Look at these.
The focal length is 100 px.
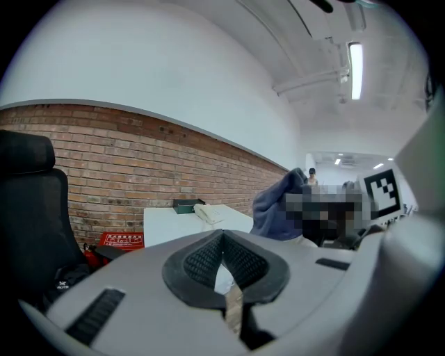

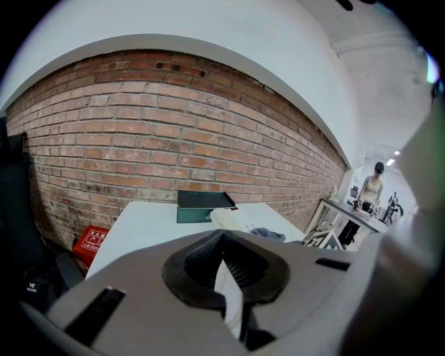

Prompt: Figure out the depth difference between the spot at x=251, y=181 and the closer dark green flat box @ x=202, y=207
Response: 0.7 ft

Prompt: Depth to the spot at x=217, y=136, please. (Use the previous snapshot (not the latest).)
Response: 3.0 ft

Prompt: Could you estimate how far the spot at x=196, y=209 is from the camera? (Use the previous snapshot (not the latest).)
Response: 2.5 ft

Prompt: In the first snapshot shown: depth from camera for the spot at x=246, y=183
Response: 4.7 ft

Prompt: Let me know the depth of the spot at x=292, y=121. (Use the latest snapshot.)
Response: 1.9 ft

